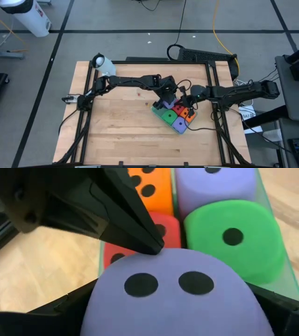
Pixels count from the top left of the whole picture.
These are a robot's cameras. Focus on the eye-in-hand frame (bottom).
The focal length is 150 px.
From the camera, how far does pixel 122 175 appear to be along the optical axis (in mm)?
85

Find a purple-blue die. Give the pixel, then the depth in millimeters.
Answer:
(175, 296), 68 millimeters

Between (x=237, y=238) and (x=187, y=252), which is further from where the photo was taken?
(x=237, y=238)

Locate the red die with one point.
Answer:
(166, 238)

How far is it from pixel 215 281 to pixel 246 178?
0.127m

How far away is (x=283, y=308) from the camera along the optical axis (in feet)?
0.198

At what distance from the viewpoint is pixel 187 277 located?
0.075 metres

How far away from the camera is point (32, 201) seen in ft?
0.217

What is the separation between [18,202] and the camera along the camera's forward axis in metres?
0.064

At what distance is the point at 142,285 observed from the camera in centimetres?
7.3

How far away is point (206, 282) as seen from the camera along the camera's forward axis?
7.2 centimetres

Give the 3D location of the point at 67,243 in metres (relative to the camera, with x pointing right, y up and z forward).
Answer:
(-0.151, 0.018, 0.272)

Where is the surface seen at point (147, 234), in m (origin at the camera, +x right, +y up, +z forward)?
(-0.002, 0.011, 0.089)

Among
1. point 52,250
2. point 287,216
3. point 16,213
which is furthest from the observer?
point 52,250

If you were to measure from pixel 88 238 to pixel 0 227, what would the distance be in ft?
0.621

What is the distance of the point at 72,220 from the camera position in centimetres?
7.5

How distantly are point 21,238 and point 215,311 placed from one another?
1.233 feet

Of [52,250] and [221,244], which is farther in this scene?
[52,250]

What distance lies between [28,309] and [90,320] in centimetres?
25.8
